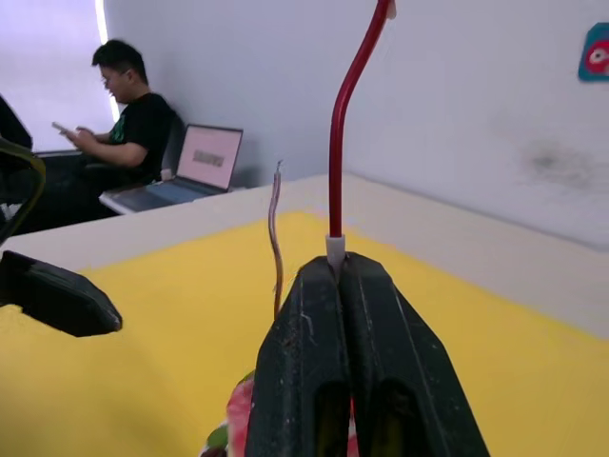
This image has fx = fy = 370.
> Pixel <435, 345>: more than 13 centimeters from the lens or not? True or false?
False.
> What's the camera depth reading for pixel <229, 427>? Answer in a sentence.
The photo places pixel <229, 427> at a depth of 16.6 centimeters.
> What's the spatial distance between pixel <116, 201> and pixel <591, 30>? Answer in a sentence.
Measured point to point, pixel <116, 201> and pixel <591, 30> are 121.9 centimeters apart.
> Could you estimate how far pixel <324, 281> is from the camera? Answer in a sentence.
Pixel <324, 281> lies at roughly 7.7 centimeters from the camera.
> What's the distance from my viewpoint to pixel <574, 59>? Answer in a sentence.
The camera sees pixel <574, 59> at a depth of 54.0 centimeters.
